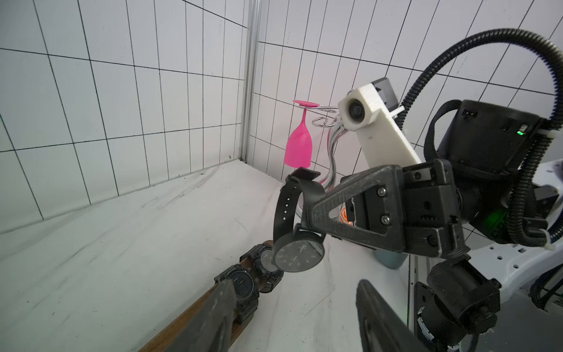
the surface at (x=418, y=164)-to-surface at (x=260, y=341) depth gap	15.8cm
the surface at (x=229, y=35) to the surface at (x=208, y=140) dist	33.8cm
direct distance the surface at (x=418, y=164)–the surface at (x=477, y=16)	53.8cm
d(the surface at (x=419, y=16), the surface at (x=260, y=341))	71.9cm
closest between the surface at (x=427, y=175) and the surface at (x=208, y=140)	the surface at (x=427, y=175)
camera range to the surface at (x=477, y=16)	43.4cm
